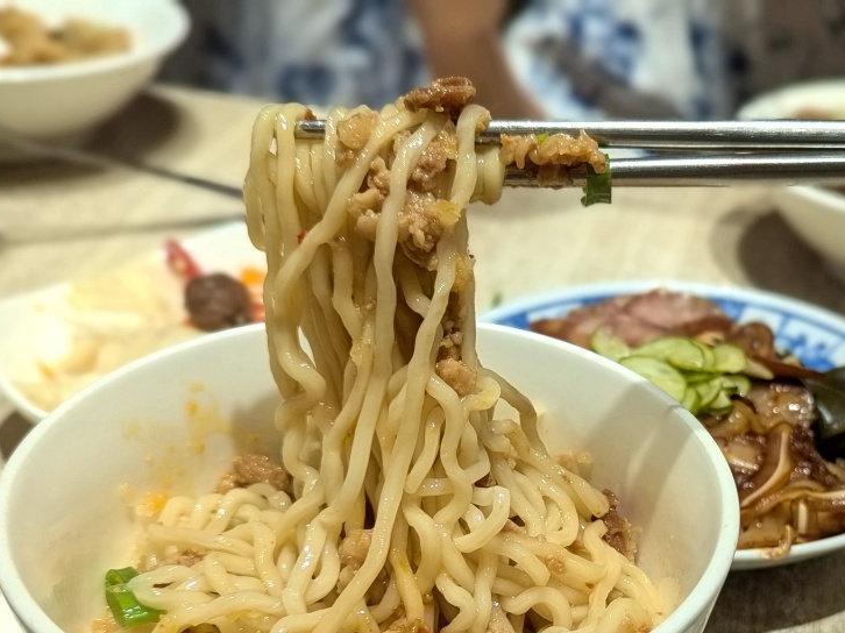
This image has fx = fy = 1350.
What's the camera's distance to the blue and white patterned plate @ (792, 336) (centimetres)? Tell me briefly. Maybe 43.3 cm.
